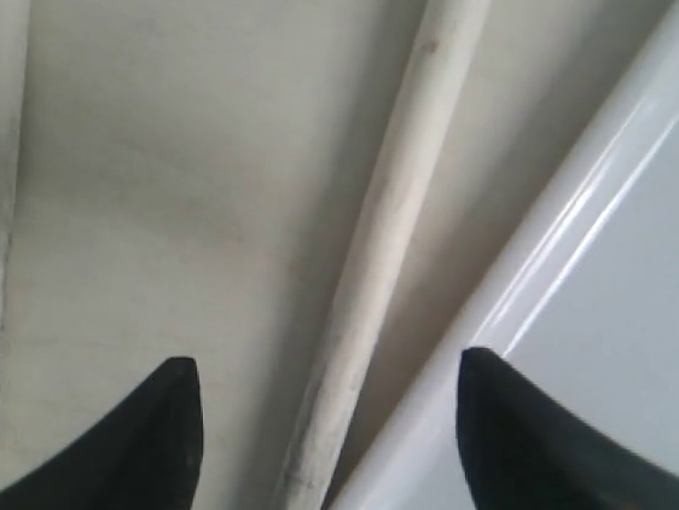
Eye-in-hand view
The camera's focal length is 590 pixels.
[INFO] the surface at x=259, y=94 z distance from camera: 6.1in.
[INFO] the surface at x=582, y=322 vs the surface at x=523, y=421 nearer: The surface at x=523, y=421.
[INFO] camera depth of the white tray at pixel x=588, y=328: 6.4in.
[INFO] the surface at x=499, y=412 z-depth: 3.8in.
